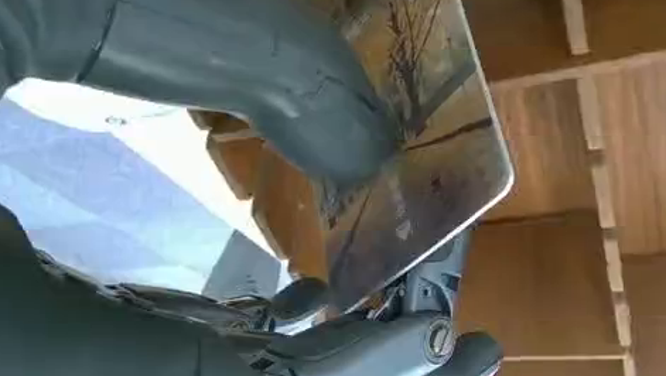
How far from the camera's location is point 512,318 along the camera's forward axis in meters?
0.208

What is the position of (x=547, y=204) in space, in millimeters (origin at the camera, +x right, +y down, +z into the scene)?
(80, 6, 219)

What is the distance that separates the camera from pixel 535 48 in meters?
0.140

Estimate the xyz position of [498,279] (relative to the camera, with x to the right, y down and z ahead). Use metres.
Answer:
(0.061, 0.033, 0.219)

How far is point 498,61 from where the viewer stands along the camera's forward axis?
0.143 meters

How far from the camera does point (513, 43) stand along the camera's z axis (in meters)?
0.144

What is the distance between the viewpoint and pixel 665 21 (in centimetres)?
12.9

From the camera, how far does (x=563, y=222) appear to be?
220 millimetres

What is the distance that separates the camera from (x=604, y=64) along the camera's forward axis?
0.428 feet

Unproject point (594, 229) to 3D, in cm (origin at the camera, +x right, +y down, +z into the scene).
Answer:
(9.5, 1.5, 21.3)

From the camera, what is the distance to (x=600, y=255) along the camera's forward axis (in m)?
0.207

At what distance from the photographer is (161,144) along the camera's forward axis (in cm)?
35.4
